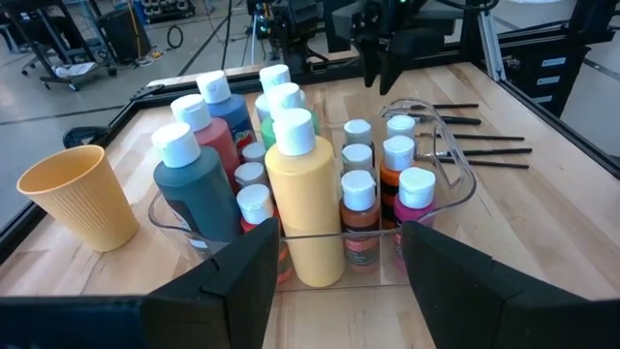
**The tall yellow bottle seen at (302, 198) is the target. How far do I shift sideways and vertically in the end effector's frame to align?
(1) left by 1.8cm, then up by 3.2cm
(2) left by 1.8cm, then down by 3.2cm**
(2) left by 1.8cm, then down by 3.2cm

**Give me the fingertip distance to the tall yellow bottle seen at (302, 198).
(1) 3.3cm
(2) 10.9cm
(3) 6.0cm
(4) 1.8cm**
(2) 10.9cm

